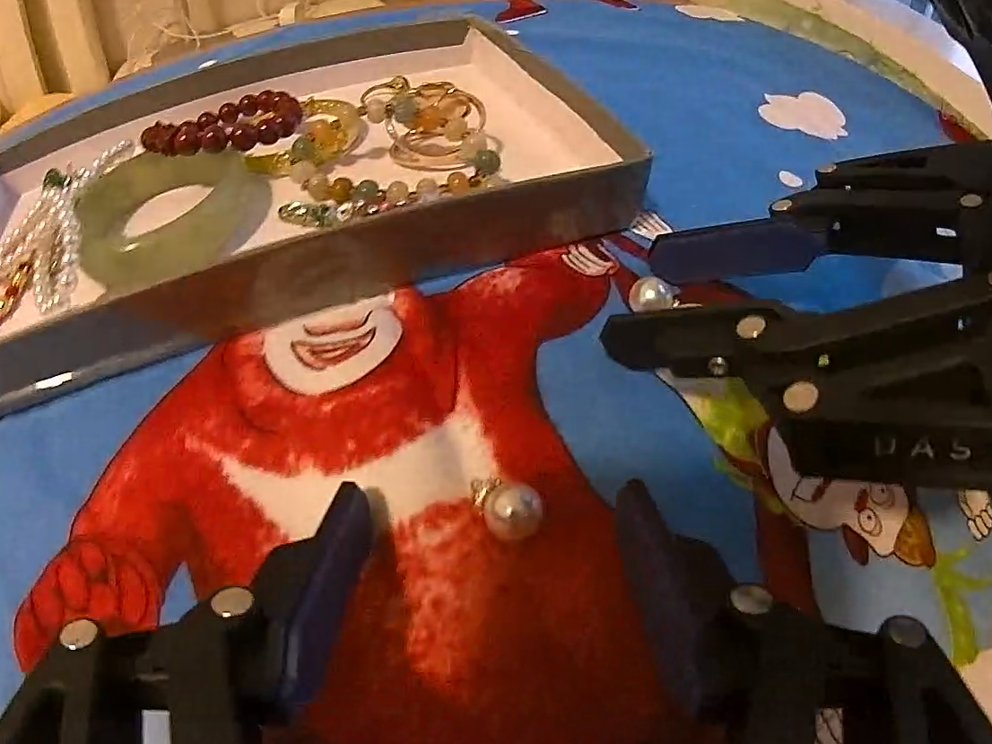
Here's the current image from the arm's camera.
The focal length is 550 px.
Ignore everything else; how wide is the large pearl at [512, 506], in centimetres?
1.3 centimetres

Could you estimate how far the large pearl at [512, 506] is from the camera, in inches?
4.7 inches

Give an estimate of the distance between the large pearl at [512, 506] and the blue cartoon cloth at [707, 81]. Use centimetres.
31.0 centimetres

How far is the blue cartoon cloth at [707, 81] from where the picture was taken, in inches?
12.0 inches

